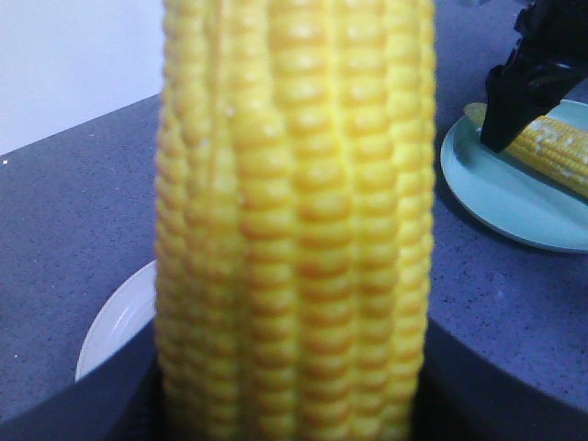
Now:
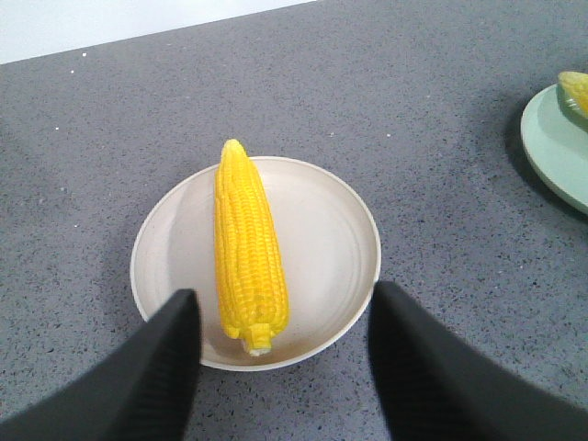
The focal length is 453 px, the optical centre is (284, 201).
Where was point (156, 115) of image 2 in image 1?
[87, 214]
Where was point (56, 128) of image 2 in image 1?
out of view
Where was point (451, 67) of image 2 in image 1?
hidden
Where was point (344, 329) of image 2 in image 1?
hidden
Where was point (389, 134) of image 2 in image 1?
hidden
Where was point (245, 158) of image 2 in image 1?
hidden
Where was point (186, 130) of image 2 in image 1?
[119, 225]
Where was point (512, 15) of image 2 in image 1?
hidden
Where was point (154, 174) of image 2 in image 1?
[92, 279]
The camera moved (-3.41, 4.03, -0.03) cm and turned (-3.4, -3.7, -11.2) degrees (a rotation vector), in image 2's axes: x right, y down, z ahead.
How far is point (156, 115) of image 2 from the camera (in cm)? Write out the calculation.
In image 1: (87, 214)
Lens distortion: small
Without the rotation = (87, 214) rotated by (3.4, 3.7, 11.2) degrees = (124, 152)
Parallax in y = 152 - 115 = 37 px
Pixels from centre = 152 - 201 = -49 px
Depth = (focal length * move down - pixels from centre * move ahead) / parallax = (453 * 4.03 - (-49) * (-0.03)) / 37 = (1825.59 - 1.47) / 37 = 1824.12 / 37 = 49.3 cm
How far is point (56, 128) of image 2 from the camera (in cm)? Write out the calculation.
In image 1: out of view, so can't triangulate
Depth by eye: about 48.4 cm
